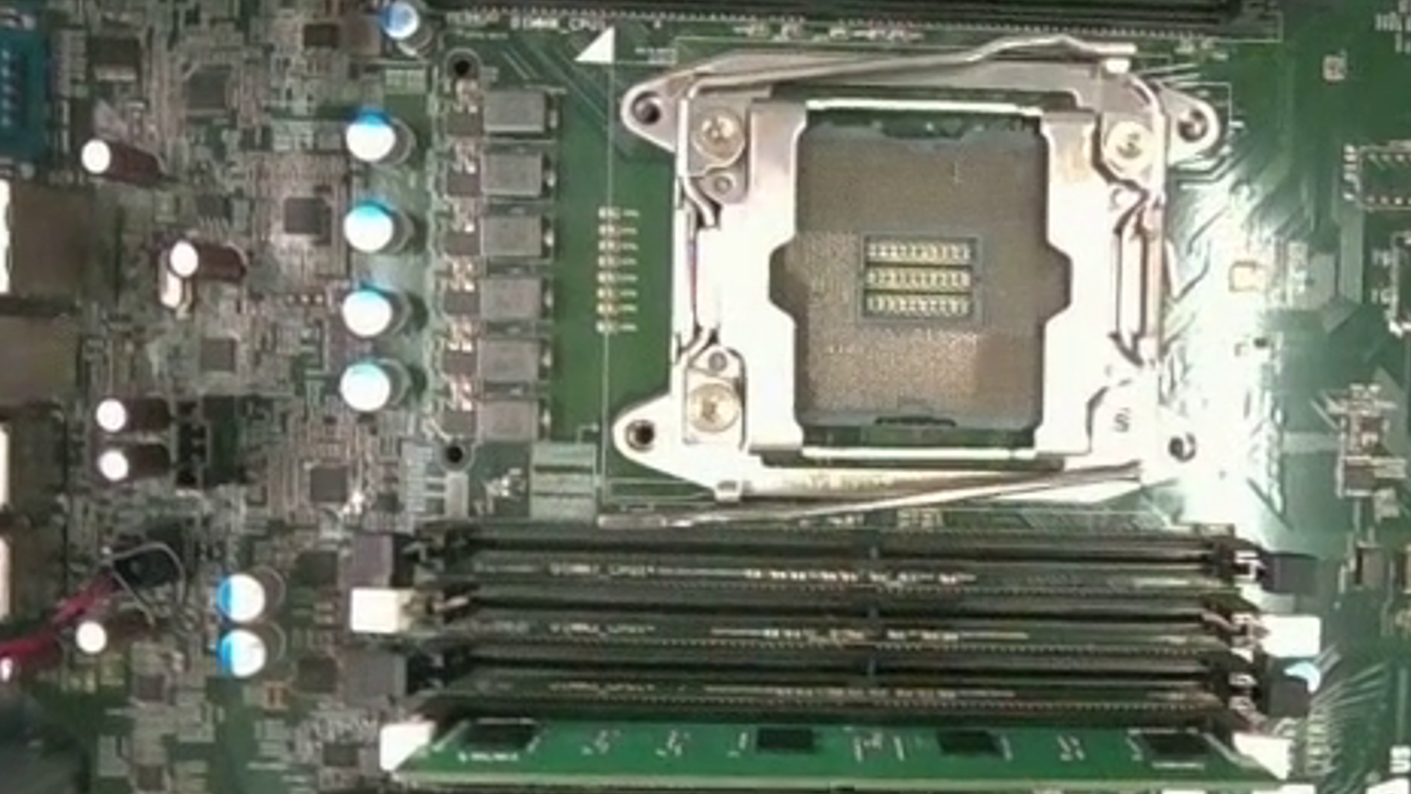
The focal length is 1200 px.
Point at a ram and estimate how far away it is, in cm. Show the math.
Pixel: (828, 743)
Endpoints: (409, 754), (1251, 754)
Size in pixels = 1251 − 409 = 842 px
Real size ≈ 13.4 cm
Distance from the camera = focal length × real size / size in pixels = 1200 × 13.4 / 842 = 19.1 cm
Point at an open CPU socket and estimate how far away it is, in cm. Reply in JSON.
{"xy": [916, 293], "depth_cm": 20.7}
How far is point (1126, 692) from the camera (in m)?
0.21
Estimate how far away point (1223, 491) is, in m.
0.21
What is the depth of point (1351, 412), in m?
0.21
